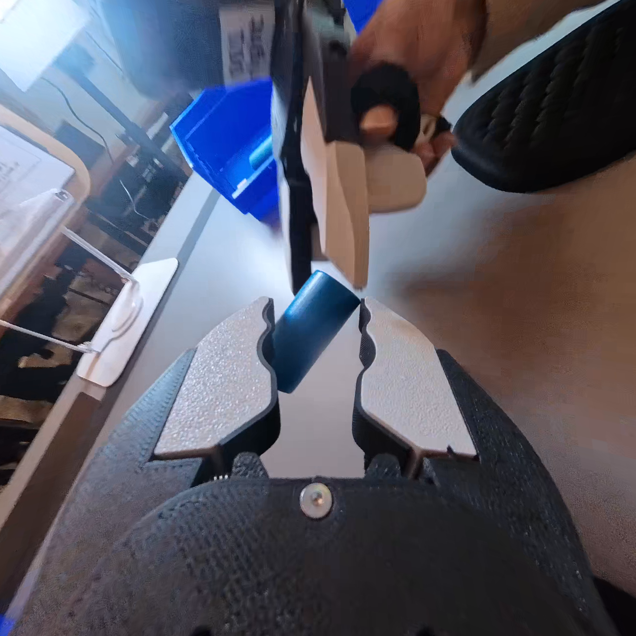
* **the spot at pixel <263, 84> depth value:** 0.496 m
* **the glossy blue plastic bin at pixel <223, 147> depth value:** 0.527 m
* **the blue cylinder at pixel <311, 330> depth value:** 0.129 m
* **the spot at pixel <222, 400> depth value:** 0.073 m
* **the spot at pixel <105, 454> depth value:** 0.060 m
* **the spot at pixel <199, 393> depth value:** 0.076 m
